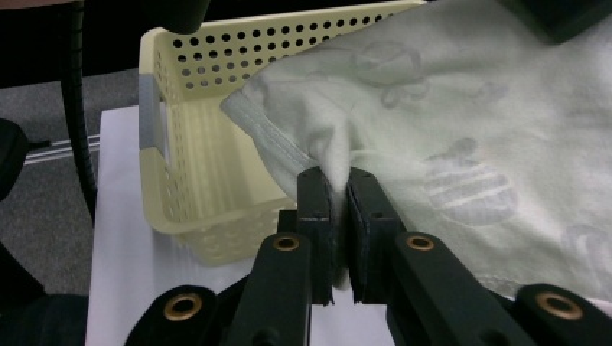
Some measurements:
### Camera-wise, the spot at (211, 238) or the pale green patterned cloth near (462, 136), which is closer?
the pale green patterned cloth near (462, 136)

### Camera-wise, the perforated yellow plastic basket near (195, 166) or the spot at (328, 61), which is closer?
the spot at (328, 61)

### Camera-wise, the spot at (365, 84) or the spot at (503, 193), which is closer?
the spot at (503, 193)

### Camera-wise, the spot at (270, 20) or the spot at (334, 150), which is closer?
the spot at (334, 150)

